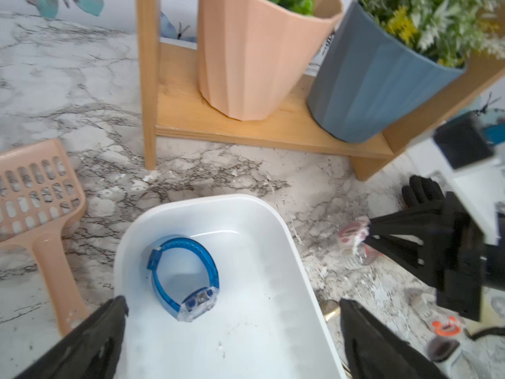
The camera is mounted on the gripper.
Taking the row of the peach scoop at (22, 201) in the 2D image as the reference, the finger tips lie below it.
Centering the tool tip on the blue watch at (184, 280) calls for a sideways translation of 4.9 centimetres left.
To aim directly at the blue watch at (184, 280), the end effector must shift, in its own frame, down.
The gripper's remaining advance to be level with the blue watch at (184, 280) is 10.7 centimetres.
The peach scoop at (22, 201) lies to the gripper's left.
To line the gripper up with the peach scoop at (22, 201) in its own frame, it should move 22.0 centimetres left and 3.4 centimetres down.
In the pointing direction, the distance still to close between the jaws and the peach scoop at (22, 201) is 14.0 centimetres.
